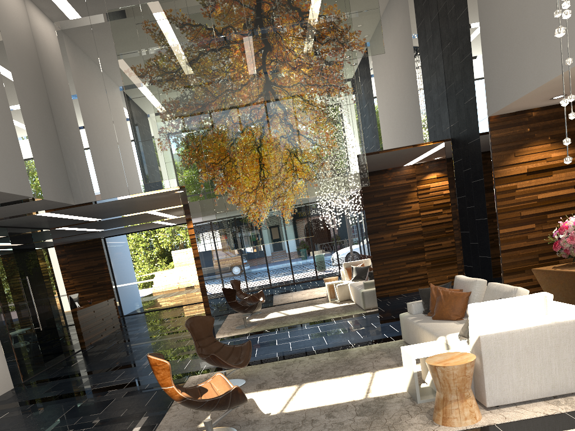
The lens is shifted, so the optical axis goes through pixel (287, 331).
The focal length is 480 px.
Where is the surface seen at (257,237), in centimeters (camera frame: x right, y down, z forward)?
(-44, -138, 706)

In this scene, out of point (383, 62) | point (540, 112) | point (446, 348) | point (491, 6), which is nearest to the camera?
point (446, 348)

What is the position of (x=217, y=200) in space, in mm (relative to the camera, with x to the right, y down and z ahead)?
(-1004, -1892, 6951)

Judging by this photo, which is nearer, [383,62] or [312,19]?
[312,19]

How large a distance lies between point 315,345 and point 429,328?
2336 millimetres

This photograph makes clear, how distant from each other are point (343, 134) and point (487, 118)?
1908mm

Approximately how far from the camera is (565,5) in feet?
6.67

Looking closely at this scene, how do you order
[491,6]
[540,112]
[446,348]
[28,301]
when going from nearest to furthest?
1. [446,348]
2. [491,6]
3. [540,112]
4. [28,301]

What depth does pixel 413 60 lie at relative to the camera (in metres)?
7.53

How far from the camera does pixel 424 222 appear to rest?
1087 centimetres

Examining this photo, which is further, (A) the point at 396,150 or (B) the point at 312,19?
(A) the point at 396,150

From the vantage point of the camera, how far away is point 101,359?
31.5 feet

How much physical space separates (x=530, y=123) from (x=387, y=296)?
5206 millimetres

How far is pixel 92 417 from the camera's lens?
5860 mm

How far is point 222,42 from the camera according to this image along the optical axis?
6.57 metres

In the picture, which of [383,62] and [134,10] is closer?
[134,10]

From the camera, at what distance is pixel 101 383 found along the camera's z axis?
24.7 ft

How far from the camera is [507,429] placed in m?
3.68

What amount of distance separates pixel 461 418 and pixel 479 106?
4830mm

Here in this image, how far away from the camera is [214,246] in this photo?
7.98m

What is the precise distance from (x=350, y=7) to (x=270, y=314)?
15.0 feet

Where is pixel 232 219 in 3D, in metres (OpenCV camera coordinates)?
(-0.80, -1.62, 7.01)

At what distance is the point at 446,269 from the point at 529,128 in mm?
4824
